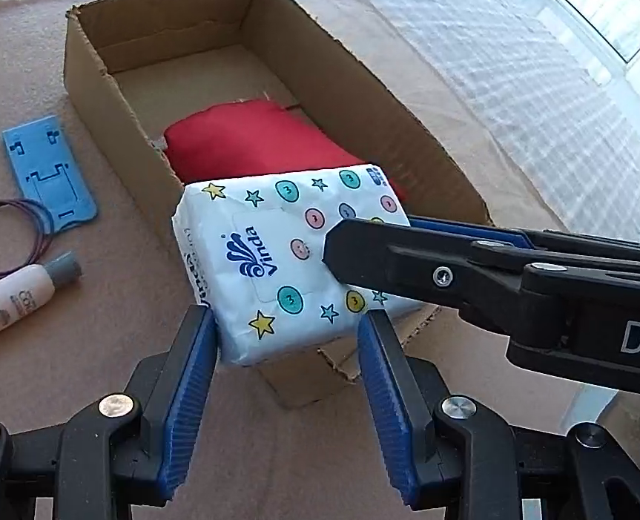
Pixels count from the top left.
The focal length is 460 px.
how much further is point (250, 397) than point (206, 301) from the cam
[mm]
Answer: Roughly 104 mm.
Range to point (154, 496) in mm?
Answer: Roughly 69 mm.
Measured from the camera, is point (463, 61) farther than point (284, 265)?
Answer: Yep.
